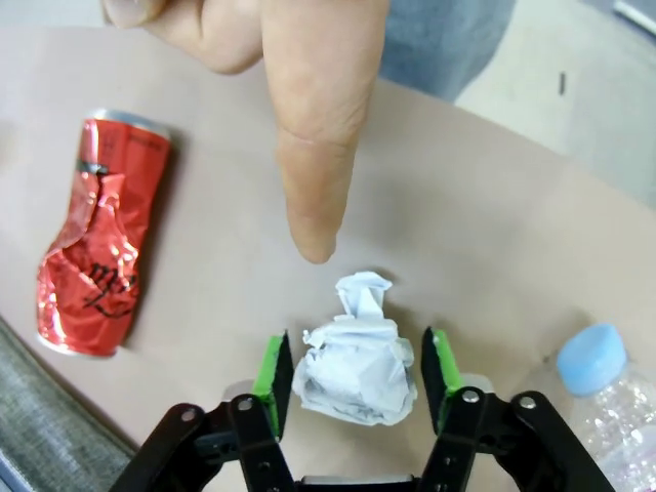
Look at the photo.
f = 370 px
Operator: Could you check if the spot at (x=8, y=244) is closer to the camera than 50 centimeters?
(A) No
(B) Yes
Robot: (B)
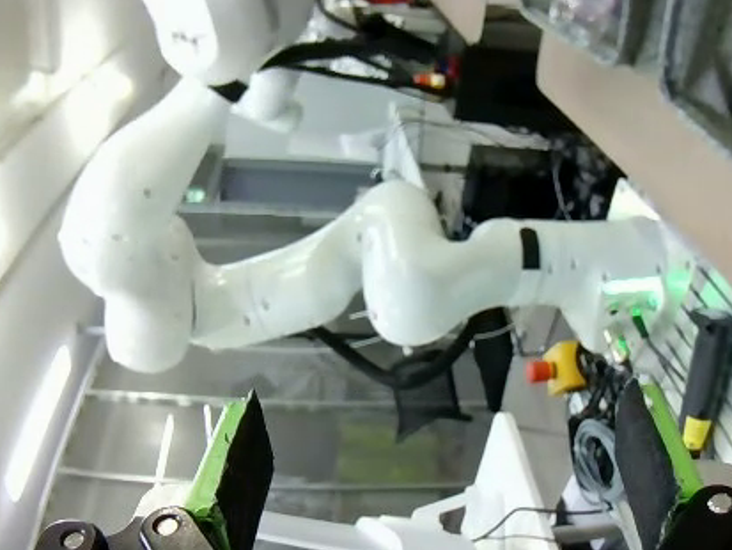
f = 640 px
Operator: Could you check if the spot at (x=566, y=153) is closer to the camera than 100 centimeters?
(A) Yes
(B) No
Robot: (B)
